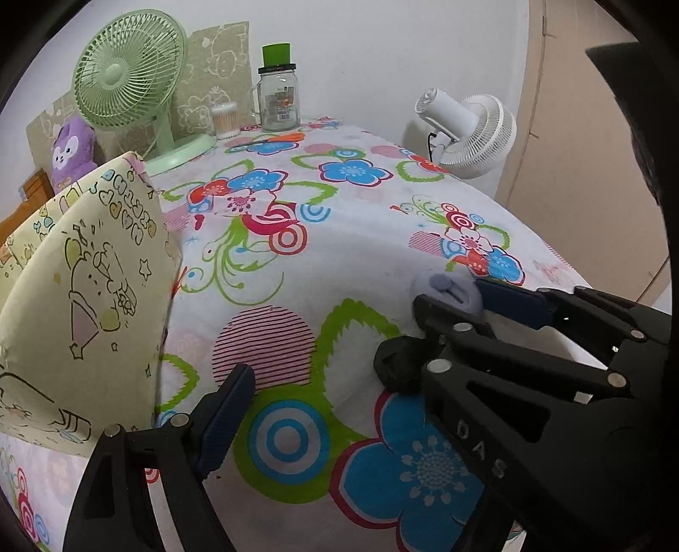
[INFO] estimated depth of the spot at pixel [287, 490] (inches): 3.4
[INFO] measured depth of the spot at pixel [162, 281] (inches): 5.4
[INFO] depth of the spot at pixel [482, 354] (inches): 2.9
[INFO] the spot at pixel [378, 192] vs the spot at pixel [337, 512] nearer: spot at pixel [337, 512]
